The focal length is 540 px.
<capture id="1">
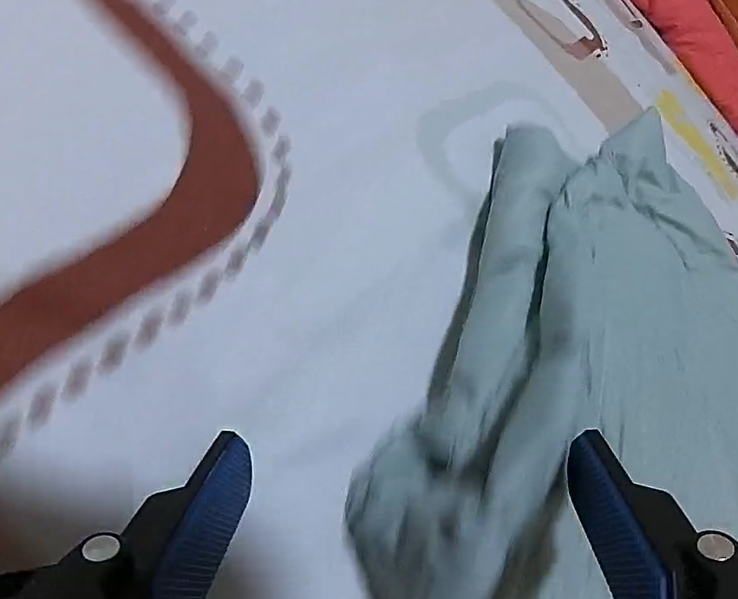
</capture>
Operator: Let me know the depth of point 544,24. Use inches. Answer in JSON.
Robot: {"value_in": 16.4}
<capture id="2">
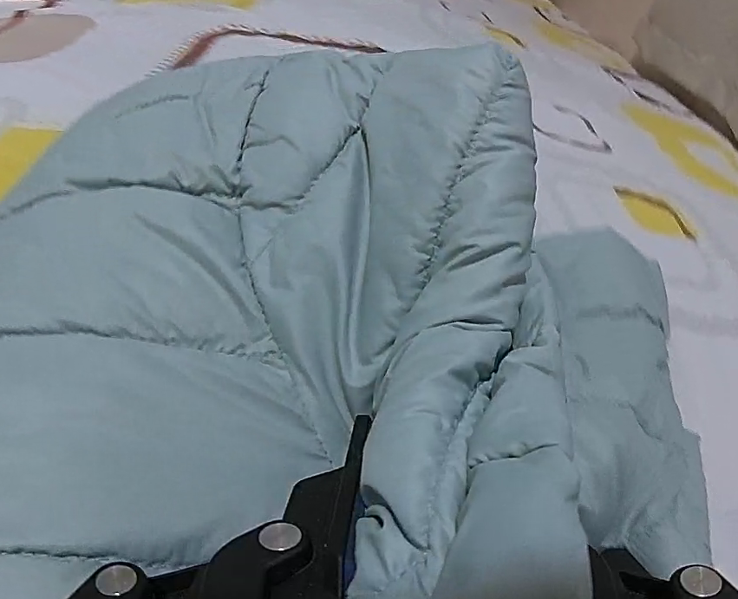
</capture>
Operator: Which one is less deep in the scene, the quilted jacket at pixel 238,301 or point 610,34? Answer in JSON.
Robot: {"value": "quilted jacket at pixel 238,301"}
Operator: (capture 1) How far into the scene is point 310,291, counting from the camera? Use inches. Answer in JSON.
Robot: {"value_in": 5.9}
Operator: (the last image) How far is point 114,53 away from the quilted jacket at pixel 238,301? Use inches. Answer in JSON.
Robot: {"value_in": 15.2}
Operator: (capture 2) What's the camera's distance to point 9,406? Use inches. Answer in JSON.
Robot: {"value_in": 4.6}
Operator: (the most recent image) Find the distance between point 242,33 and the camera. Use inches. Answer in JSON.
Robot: {"value_in": 20.1}
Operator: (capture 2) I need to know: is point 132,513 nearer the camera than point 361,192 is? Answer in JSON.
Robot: {"value": true}
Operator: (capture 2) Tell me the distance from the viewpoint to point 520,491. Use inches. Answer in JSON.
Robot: {"value_in": 3.1}
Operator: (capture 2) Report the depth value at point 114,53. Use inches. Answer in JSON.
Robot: {"value_in": 16.1}
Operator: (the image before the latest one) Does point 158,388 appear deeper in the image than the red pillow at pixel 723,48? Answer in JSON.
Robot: {"value": false}
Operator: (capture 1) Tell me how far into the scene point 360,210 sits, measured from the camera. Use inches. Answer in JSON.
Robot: {"value_in": 6.9}
